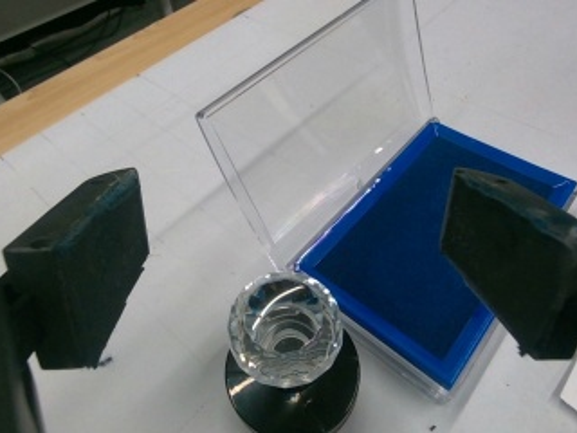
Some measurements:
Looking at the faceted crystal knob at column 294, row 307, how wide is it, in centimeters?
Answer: Roughly 3.3cm.
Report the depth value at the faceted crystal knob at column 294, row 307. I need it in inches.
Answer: Roughly 4.7in.
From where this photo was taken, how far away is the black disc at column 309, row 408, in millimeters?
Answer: Roughly 140mm.
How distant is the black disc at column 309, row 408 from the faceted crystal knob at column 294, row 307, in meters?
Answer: Roughly 0.047m.
